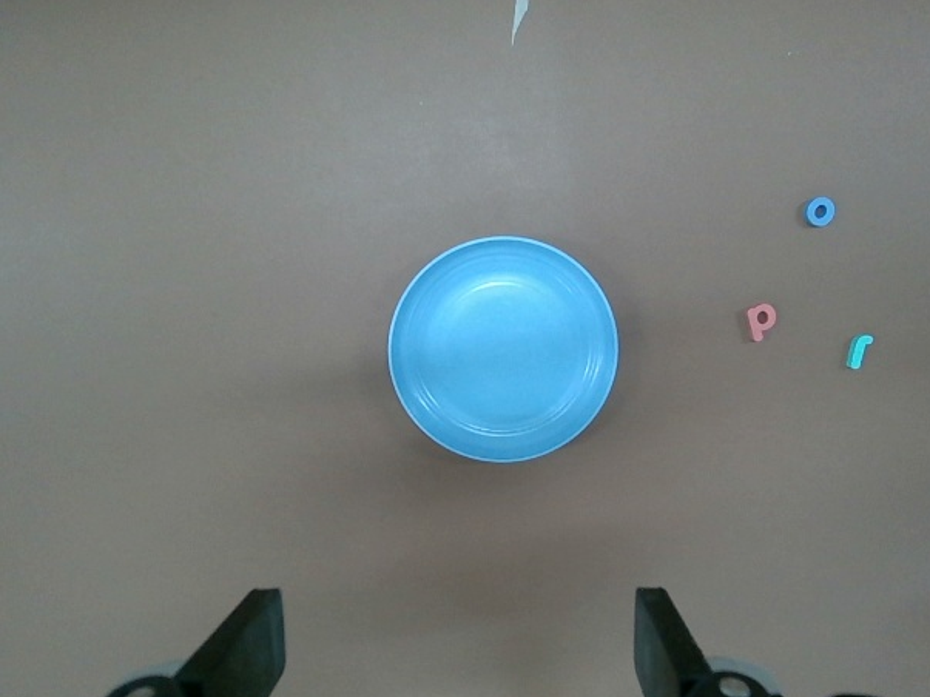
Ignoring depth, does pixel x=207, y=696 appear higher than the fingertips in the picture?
No.

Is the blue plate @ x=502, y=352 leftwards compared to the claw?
No.

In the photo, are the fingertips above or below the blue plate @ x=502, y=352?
Below.

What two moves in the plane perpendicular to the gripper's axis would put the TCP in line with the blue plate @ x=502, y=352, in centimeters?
Right by 1.3 cm / up by 5.0 cm.

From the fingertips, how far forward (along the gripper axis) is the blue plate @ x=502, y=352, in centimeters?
Around 37.3 cm.

